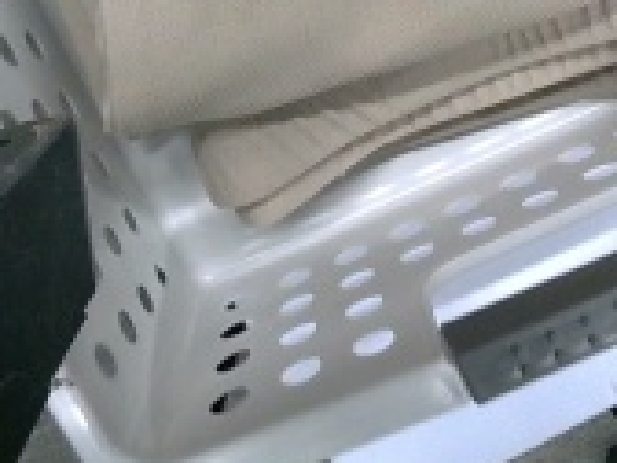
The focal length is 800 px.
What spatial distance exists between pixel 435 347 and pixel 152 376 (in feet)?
0.204

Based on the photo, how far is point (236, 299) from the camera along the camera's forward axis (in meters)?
0.203

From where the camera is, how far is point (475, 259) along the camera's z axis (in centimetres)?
16.9

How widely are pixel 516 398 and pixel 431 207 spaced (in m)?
0.070

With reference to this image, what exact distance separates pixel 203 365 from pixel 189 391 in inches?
0.40

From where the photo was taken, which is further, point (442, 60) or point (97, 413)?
point (442, 60)

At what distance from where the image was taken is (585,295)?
13.9cm

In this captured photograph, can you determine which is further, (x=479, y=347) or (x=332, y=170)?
(x=332, y=170)

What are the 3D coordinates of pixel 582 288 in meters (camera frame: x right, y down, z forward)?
(0.049, 0.010, 0.140)

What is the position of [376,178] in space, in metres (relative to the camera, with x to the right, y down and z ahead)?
(0.018, -0.014, 0.211)

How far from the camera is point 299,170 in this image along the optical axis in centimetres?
19.0

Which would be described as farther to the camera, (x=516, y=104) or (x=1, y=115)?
(x=516, y=104)

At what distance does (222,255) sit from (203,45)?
0.077 meters

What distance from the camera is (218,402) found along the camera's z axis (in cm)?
16.1

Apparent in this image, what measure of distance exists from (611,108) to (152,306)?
0.416 ft

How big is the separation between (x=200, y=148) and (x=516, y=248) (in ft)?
0.243

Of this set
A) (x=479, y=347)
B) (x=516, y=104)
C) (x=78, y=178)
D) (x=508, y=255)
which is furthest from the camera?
(x=516, y=104)

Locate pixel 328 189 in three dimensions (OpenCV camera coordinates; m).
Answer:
(0.006, -0.011, 0.212)

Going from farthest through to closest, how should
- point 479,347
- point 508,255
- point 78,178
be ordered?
point 508,255 > point 479,347 > point 78,178

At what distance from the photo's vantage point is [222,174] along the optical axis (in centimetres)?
18.5

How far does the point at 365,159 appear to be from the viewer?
0.683ft

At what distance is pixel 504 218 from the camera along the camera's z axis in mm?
178

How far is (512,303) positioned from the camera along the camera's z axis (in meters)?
0.146
